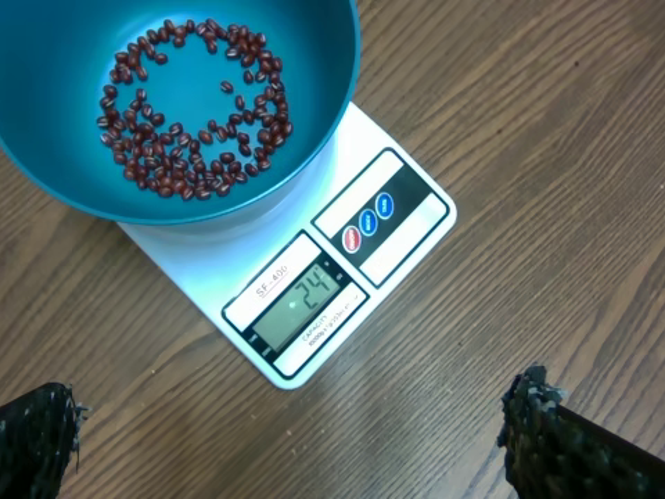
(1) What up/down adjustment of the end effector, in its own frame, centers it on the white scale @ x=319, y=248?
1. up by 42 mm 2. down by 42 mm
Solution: 2.
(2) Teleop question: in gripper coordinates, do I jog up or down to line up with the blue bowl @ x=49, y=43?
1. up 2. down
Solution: 1.
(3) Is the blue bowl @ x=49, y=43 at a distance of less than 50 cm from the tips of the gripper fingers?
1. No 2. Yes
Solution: 2.
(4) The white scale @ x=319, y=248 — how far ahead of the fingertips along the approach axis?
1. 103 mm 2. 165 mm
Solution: 2.
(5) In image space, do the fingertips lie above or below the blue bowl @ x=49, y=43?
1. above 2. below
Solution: 2.
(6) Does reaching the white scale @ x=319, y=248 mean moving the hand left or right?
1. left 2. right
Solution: 2.
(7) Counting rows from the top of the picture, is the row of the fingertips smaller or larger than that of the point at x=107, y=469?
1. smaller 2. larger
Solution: 1.
